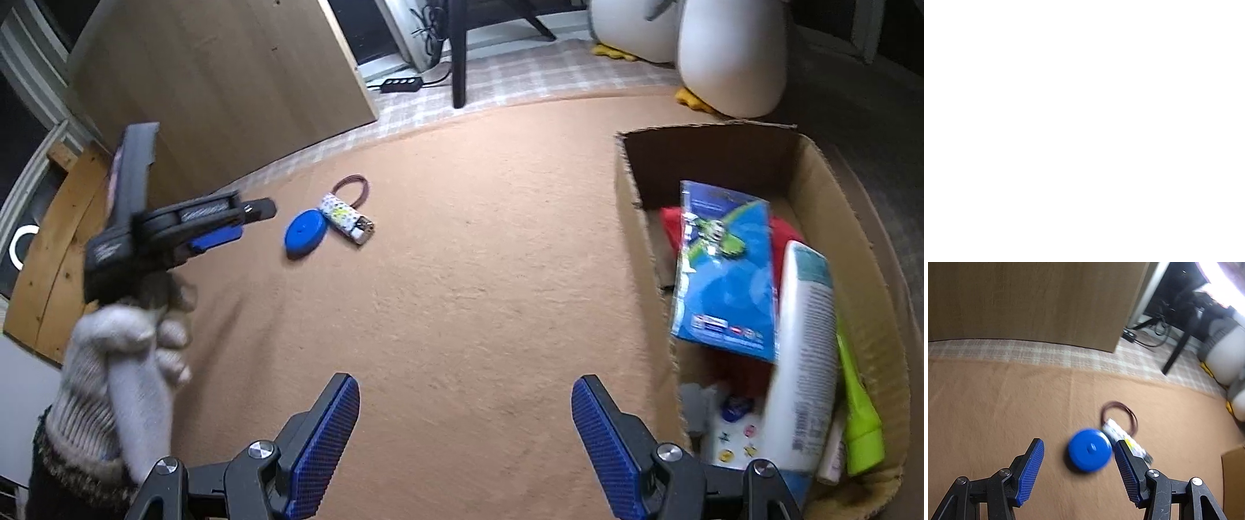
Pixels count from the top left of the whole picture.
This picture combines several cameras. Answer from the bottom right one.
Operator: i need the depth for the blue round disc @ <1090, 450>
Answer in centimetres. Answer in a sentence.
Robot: The image puts the blue round disc @ <1090, 450> at a depth of 16.5 cm.
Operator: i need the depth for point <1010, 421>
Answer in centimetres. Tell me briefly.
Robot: The image puts point <1010, 421> at a depth of 17.3 cm.
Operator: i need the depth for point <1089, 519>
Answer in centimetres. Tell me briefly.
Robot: The image puts point <1089, 519> at a depth of 13.3 cm.
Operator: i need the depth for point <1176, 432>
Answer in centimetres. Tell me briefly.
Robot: The image puts point <1176, 432> at a depth of 22.1 cm.
